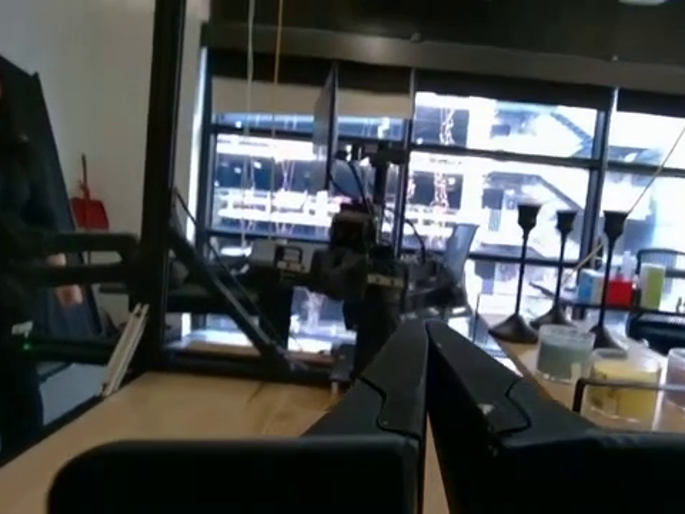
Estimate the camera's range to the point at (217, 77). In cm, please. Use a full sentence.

From the lens, the point at (217, 77) is about 388.4cm away.

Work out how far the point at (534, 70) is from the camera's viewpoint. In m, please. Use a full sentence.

The camera sees the point at (534, 70) at a depth of 3.533m.

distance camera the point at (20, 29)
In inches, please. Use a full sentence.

In this image, the depth of the point at (20, 29) is roughly 124.8in.

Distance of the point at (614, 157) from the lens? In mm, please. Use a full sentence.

The distance between the lens and the point at (614, 157) is 3640mm.

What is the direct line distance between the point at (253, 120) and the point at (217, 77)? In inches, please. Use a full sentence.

The actual distance between the point at (253, 120) and the point at (217, 77) is close to 17.8in.

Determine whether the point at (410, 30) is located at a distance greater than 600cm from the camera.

No

